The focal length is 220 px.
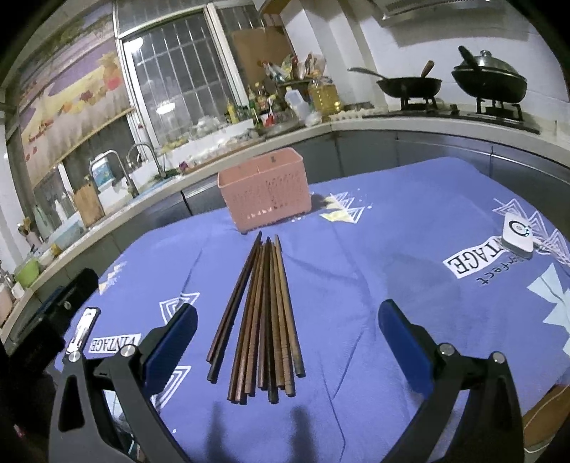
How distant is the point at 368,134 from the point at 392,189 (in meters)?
0.502

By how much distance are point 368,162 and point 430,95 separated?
43.7 centimetres

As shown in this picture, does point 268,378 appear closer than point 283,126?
Yes

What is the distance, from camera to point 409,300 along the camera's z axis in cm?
20.1

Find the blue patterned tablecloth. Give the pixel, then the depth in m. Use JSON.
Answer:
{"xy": [392, 232], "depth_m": 0.300}

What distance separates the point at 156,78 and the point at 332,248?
1.734 metres

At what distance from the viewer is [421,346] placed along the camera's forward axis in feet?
0.218

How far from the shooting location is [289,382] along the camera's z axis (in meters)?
0.169

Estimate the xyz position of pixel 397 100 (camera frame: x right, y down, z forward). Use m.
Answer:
(0.678, -0.871, 0.998)

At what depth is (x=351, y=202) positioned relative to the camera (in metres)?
0.411

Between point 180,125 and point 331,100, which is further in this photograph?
point 180,125

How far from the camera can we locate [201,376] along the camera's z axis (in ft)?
0.645

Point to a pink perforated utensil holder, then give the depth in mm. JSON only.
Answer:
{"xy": [265, 194], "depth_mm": 395}

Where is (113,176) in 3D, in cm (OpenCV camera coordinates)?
(-111.0, -43.3, 103.9)

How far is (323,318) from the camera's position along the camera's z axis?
0.725 feet

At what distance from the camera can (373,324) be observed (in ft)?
0.639

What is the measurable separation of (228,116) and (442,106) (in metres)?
1.270

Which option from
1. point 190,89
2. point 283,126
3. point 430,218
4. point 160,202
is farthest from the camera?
point 190,89

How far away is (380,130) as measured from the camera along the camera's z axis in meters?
0.708

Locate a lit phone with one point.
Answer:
[84, 329]
